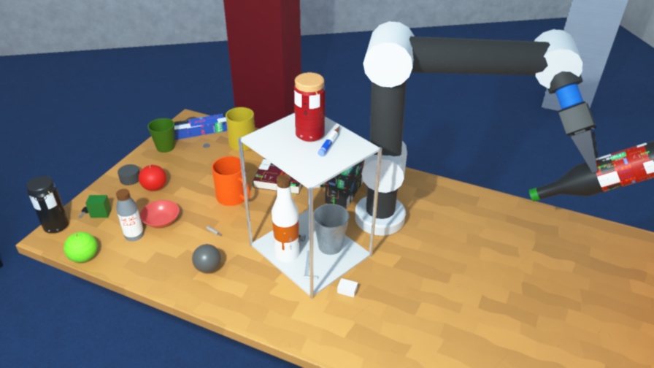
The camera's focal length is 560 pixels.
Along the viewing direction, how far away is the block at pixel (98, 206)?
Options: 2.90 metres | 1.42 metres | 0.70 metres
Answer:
1.42 metres
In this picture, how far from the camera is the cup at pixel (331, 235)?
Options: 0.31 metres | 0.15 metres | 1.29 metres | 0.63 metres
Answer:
1.29 metres
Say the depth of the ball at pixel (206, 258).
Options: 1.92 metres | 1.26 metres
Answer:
1.26 metres
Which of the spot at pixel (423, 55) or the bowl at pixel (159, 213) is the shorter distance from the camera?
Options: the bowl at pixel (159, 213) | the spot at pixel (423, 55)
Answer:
the spot at pixel (423, 55)
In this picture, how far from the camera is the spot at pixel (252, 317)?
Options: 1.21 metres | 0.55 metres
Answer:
1.21 metres
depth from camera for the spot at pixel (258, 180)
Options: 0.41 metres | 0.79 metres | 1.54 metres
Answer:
1.54 metres
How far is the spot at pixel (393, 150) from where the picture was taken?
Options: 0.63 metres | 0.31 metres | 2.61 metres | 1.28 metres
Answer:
1.28 metres
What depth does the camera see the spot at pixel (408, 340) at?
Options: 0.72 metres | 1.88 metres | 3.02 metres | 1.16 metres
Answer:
1.16 metres
